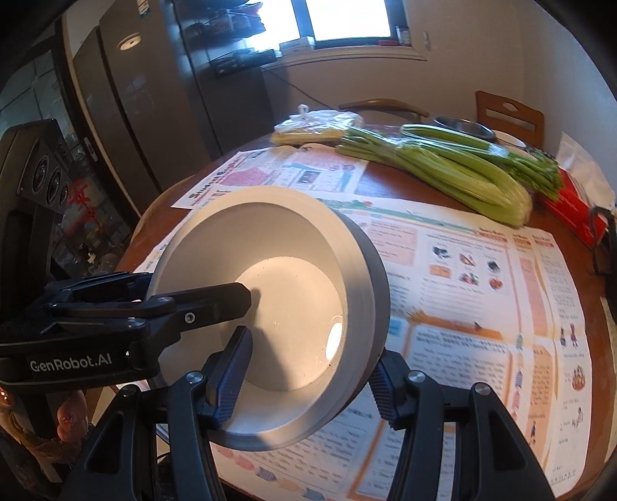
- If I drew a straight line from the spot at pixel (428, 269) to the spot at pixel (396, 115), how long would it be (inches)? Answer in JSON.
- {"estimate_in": 47.1}
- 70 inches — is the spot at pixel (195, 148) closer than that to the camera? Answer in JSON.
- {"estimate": true}
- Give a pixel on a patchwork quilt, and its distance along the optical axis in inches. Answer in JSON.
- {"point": null, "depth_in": null}
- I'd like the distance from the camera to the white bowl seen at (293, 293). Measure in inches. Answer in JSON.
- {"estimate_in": 4.8}
